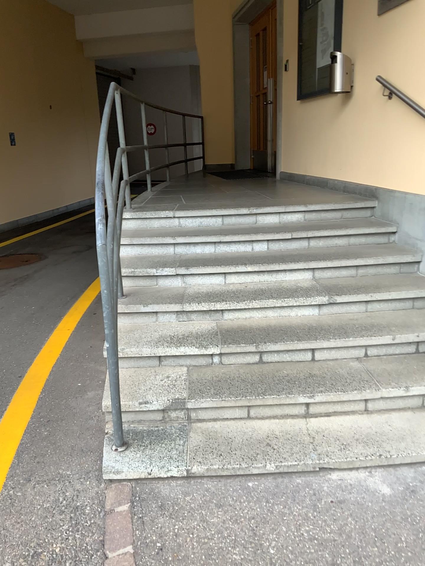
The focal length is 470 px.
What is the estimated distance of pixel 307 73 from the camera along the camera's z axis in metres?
4.82

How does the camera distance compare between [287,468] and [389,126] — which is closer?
[287,468]

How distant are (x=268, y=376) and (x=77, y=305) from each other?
229cm

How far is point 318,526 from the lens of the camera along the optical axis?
5.99 feet

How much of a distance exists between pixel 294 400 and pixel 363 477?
0.48 metres

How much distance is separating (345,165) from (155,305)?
7.76 ft

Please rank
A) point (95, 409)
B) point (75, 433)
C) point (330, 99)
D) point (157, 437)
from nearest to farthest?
point (157, 437), point (75, 433), point (95, 409), point (330, 99)

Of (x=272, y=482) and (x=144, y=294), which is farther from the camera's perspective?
(x=144, y=294)

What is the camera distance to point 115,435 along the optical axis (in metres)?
2.17

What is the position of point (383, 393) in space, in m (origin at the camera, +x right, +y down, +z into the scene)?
(0.88, 0.60, 2.40)

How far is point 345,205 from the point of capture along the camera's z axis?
3.96 m

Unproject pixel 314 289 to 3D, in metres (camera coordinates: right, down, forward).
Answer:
(0.67, 0.08, 3.06)

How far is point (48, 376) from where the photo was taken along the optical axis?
10.0 ft

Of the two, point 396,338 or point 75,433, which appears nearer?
point 75,433

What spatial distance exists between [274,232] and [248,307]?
33.0 inches

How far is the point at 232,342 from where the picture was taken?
2.70 metres

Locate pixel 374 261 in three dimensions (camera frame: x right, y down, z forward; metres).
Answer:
(1.12, -0.11, 3.25)

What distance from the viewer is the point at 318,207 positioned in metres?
3.94

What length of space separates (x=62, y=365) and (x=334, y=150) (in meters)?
3.10

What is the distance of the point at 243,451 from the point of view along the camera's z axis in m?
2.16

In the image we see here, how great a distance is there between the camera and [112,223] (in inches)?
127

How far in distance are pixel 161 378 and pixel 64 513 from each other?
0.80 metres

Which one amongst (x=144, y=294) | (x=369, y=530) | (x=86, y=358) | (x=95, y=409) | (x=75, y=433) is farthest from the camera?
(x=86, y=358)
